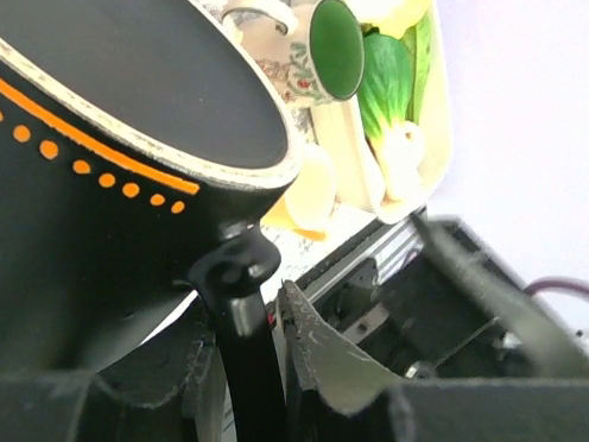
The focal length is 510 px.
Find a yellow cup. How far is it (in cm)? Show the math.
Pixel: (299, 213)
Opposite edges: (293, 231), (319, 146)
Apparent size = sqrt((319 - 293)**2 + (231 - 146)**2) = 89 px
Actual size ~ 8.9 cm
Depth = focal length * actual size / apparent size = 510 * 8.9 / 89 = 51.0 cm
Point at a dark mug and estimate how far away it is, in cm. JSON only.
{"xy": [27, 149], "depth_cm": 7.7}
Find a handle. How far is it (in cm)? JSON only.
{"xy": [226, 276], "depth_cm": 9.6}
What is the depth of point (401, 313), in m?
0.27
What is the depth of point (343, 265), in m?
0.72
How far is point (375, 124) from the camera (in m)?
0.67
